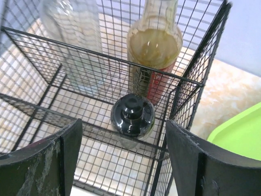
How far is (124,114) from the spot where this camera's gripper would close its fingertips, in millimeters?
63

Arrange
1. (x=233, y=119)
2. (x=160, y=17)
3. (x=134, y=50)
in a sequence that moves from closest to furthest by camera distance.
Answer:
(x=160, y=17), (x=134, y=50), (x=233, y=119)

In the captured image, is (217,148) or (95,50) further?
(95,50)

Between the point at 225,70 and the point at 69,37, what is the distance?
14.83 inches

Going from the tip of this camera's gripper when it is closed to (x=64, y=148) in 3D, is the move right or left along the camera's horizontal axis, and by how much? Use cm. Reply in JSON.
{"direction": "left", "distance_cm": 3.3}

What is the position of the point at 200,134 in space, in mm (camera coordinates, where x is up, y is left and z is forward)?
(-75, -146, 367)

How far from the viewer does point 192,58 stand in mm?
281

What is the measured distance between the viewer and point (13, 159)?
2.68 inches

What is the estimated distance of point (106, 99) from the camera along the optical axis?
15.31 inches

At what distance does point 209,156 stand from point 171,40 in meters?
0.144

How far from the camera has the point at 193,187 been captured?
0.287 feet

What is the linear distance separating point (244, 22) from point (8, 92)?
51.8 cm

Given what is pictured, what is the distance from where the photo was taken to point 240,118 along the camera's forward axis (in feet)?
0.977

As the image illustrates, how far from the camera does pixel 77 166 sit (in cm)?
33.5

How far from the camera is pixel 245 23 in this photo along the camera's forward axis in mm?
345

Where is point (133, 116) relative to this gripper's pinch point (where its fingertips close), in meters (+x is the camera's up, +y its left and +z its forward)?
(0.000, -0.009, 0.057)

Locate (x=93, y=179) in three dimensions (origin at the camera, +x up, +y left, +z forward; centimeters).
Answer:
(-15.2, 7.0, 32.7)

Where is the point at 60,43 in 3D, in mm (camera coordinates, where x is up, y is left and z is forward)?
(65, 82, 207)

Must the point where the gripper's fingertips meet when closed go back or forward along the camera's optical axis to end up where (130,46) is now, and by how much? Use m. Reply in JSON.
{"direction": "forward", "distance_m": 0.056}

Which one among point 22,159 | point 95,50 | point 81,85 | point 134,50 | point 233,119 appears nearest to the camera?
point 22,159

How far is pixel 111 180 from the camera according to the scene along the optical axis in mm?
327

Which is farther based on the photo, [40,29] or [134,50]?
[40,29]

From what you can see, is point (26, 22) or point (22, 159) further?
point (26, 22)

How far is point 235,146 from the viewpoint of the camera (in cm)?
35.5

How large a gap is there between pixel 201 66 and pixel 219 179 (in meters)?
0.180

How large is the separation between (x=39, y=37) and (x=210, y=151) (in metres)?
0.221

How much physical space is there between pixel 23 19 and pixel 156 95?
0.468 meters
